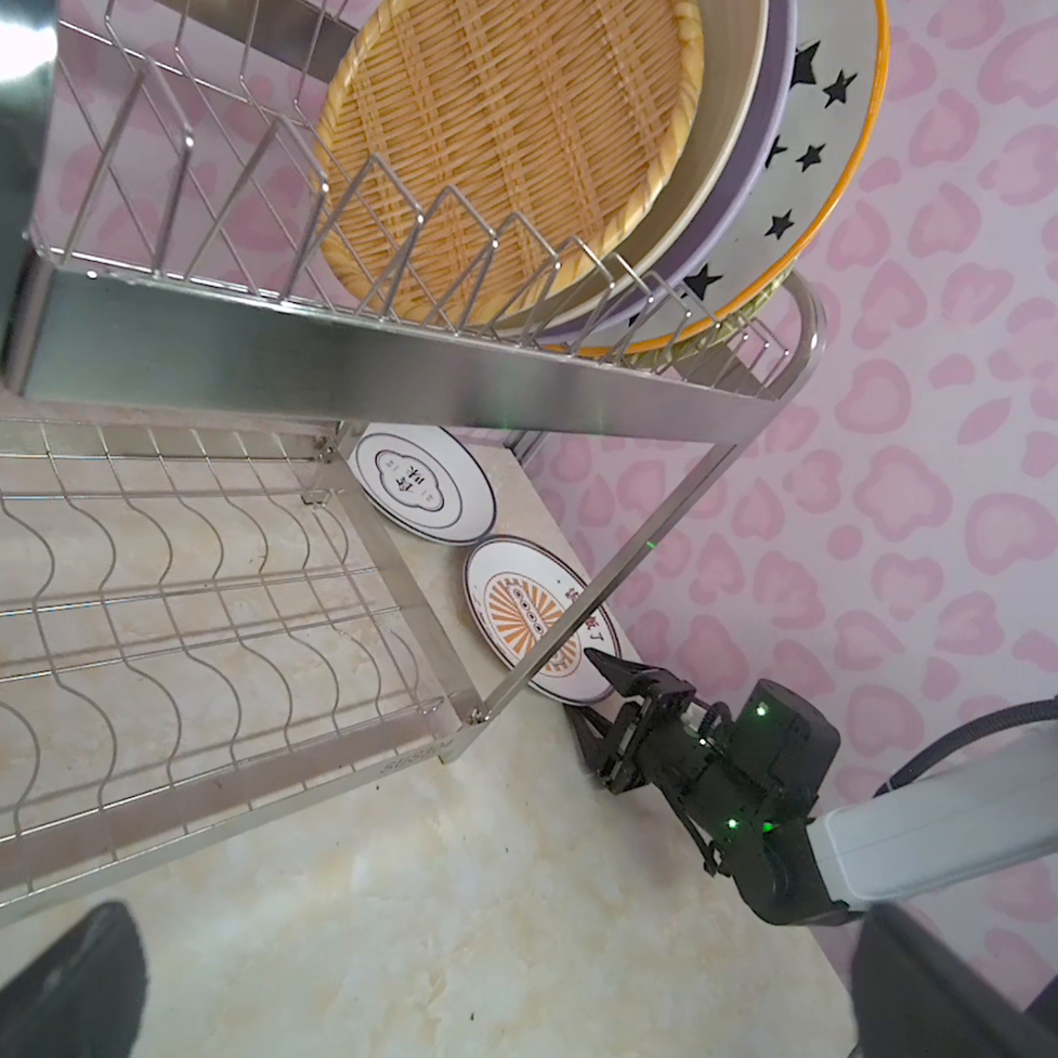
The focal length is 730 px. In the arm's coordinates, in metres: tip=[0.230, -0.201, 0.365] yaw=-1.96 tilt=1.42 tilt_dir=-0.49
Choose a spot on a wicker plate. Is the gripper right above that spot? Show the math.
Wicker plate: pixel (520, 77)
Where the gripper would land: below the picture
Gap right in the picture: about -0.014 m
Gap up in the picture: about 0.318 m
Picture right, in the arm's axes = (cos(yaw), sin(yaw)) = (cos(-1.96), sin(-1.96)) = (-0.379, -0.925)
Picture up, in the arm's axes = (-sin(yaw), cos(yaw)) = (0.925, -0.379)
Move = gap right * picture right + gap up * picture up = -0.014 * (-0.379, -0.925) + 0.318 * (0.925, -0.379) = (0.299, -0.108) m
Goal = tip + move = (0.230, -0.201) + (0.299, -0.108) = (0.529, -0.309) m
Distance to move = sqrt(0.299^2 + (-0.108)^2) = 0.318 m
Lined up (within 0.02 m)? 0.318 >= 0.02, so no
